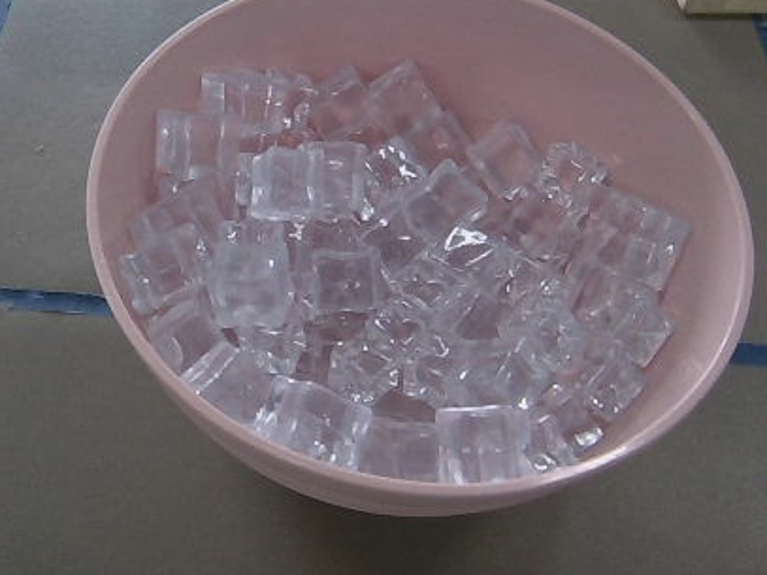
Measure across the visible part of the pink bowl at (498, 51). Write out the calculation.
Real span ≈ 20.2 cm
Edge pixels: (91, 242), (750, 242)
Span in the image = 750 − 91 = 659 px
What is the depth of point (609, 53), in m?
0.310
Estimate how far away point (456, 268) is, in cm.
30.6
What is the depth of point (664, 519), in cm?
31.4
